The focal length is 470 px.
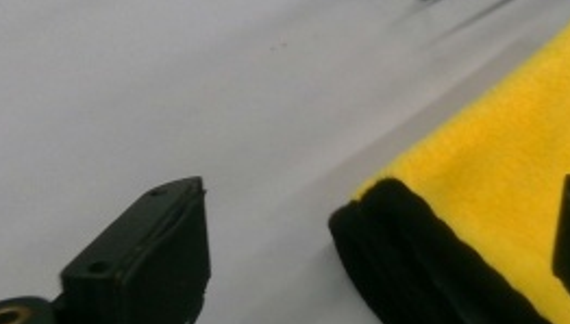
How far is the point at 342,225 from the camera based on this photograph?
15.2 cm

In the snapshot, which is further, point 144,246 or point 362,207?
point 362,207

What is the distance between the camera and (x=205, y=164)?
18.2 centimetres

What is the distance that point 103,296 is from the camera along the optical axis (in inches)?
2.51

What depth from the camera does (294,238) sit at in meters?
0.165

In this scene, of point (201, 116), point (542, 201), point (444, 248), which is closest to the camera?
point (444, 248)

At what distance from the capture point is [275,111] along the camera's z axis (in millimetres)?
195

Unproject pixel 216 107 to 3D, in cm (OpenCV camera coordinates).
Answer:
(-2.7, -2.2, 19.6)

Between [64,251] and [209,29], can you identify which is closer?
[64,251]

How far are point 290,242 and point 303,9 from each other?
4.70 inches

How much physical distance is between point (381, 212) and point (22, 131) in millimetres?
141

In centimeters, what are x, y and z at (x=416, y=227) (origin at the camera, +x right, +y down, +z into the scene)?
(4.0, 2.0, 14.0)

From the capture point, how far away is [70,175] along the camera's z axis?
0.180 metres

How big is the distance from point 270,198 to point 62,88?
10.1 cm

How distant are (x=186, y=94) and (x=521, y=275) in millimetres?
144

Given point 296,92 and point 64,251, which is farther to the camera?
point 296,92

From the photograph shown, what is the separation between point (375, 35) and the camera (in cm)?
21.9

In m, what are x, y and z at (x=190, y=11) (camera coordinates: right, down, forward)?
(-0.043, -0.070, 0.227)

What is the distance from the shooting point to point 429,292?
13.5 cm

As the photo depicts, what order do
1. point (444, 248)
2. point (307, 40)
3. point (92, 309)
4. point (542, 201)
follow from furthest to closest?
point (307, 40), point (542, 201), point (444, 248), point (92, 309)

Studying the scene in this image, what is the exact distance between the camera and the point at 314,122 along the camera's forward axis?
0.629 feet

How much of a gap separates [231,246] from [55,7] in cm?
14.8
